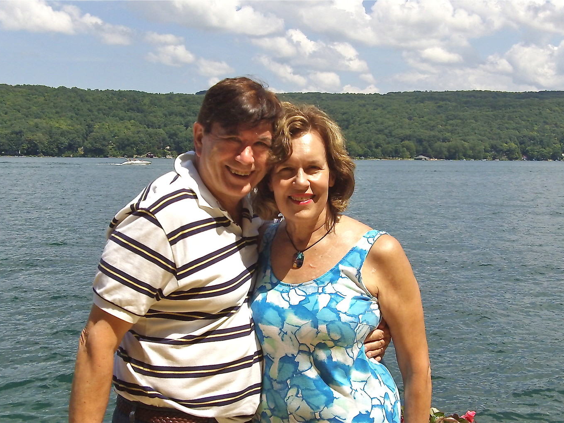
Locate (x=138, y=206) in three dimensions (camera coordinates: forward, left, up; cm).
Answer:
(285, 65, 2)

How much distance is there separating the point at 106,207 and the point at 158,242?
3958 centimetres

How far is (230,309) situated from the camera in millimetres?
3225

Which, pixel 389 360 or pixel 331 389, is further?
pixel 389 360

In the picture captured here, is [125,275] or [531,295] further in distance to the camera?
[531,295]

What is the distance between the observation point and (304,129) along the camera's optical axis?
133 inches

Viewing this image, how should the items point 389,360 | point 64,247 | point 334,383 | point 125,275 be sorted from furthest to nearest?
point 64,247, point 389,360, point 334,383, point 125,275

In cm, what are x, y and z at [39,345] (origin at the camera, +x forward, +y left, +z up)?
(1286, 499, -275)

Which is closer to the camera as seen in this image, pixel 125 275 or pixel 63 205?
pixel 125 275

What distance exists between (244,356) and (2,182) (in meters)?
65.9

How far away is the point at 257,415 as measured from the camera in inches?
135

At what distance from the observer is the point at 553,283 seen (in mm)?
19750

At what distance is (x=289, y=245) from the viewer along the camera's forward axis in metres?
3.60

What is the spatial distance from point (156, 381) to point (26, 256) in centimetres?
2159

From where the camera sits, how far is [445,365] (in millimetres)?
12470

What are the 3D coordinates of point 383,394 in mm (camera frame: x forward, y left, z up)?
(3391, -548, -986)

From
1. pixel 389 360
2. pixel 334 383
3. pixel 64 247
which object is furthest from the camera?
pixel 64 247

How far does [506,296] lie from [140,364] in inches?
656

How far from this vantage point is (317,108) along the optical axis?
11.7 feet

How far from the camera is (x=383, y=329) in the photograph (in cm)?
348

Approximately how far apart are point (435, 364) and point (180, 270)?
10.5 metres

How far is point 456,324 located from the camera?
49.6ft

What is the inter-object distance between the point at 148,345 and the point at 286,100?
1590 millimetres
